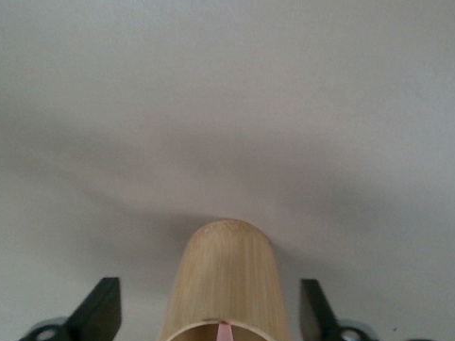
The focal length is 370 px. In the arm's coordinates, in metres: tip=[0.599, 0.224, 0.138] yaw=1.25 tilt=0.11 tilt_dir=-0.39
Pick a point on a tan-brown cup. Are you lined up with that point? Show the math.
Tan-brown cup: pixel (227, 276)
Where the gripper would land: (223, 195)
Offset right in the image ≈ 0.004 m
Offset up in the image ≈ -0.026 m
Image right, in the arm's axes = (cos(yaw), sin(yaw)) = (cos(1.25), sin(1.25)) = (0.315, 0.949)
Image up, in the arm's axes = (-sin(yaw), cos(yaw)) = (-0.949, 0.315)
Move = offset right × image right + offset up × image up = 0.004 × (0.315, 0.949) + (-0.026) × (-0.949, 0.315) = (0.026, -0.004) m
Target = tip + move = (0.599, 0.224) + (0.026, -0.004) = (0.625, 0.220) m
Distance to move = √(0.026² + (-0.004)²) = 0.026 m
Lined up (within 0.02 m)? 0.026 ≥ 0.02, so no
